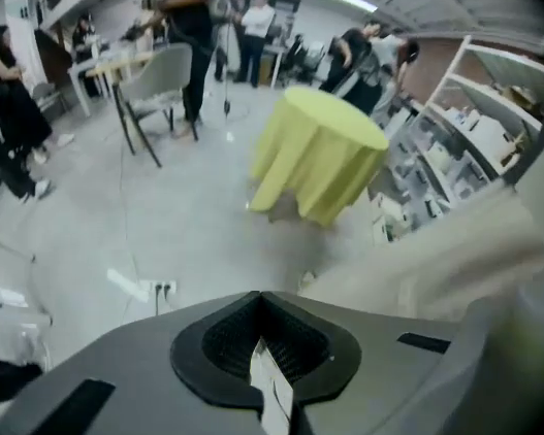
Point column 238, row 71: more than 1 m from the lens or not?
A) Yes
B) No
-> A
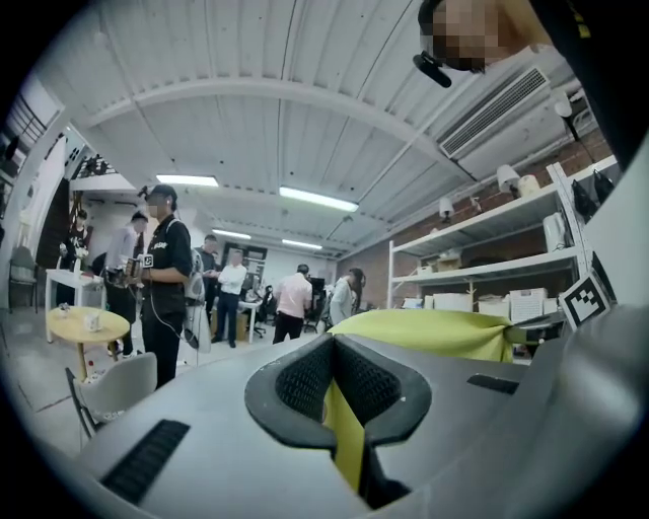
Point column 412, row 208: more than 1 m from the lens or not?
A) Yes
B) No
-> A
